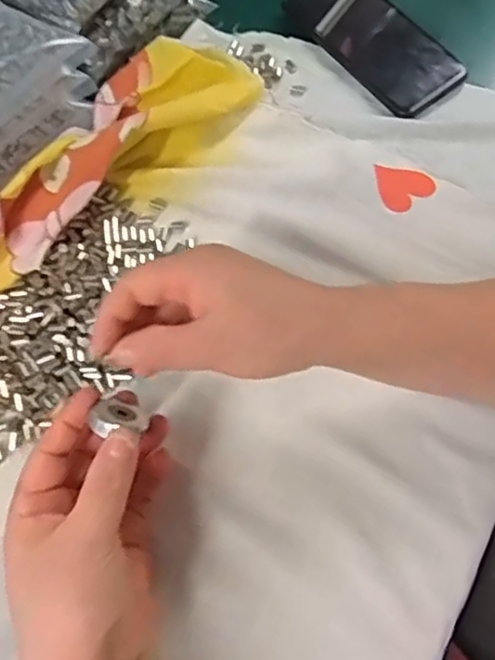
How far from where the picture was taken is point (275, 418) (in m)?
0.409

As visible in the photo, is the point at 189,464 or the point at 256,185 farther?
the point at 256,185

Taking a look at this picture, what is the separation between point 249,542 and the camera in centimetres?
38.7

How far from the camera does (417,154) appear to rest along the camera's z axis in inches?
18.55

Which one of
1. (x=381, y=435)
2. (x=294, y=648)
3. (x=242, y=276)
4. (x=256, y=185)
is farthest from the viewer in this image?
(x=256, y=185)

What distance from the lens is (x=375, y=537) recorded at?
0.385m

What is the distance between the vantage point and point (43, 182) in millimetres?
447

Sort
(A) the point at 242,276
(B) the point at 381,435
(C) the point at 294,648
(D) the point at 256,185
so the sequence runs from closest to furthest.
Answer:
(A) the point at 242,276
(C) the point at 294,648
(B) the point at 381,435
(D) the point at 256,185

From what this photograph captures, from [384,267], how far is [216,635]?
0.239 meters

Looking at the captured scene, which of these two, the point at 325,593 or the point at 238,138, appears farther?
the point at 238,138

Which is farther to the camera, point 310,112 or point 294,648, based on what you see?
point 310,112

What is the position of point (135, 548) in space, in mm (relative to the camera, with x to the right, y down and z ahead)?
(-56, 108, 364)

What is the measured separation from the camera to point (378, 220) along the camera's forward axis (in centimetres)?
45.6

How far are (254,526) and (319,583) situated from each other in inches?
1.79

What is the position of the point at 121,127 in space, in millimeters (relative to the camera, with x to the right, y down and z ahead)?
(-86, -140, 434)

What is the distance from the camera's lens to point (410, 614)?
0.372 meters

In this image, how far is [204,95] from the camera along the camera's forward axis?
453 mm

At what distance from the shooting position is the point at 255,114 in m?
0.491

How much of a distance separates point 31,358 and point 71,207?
3.91 inches

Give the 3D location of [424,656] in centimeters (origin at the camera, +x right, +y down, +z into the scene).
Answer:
(9.5, 16.7, 36.5)

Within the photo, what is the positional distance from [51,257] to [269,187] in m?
0.158

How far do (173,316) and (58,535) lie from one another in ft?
0.361

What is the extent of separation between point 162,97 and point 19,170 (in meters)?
0.115
